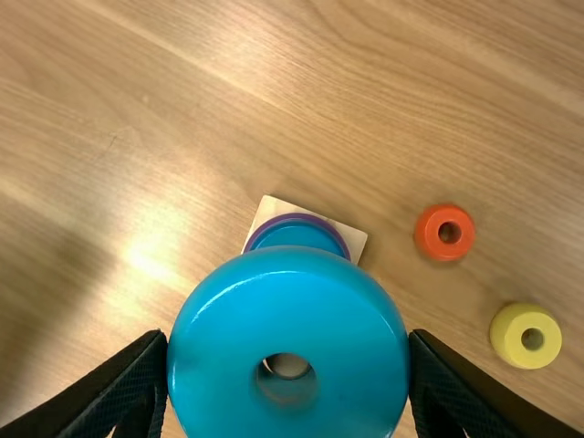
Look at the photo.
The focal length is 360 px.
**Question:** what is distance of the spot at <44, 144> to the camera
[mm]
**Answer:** I'd say 286 mm.

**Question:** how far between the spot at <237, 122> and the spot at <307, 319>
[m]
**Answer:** Approximately 0.229 m.

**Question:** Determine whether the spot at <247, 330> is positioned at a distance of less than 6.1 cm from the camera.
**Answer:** no

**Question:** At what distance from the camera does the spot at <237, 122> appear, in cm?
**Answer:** 28.3 cm, roughly.

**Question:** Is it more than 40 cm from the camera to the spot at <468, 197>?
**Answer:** no

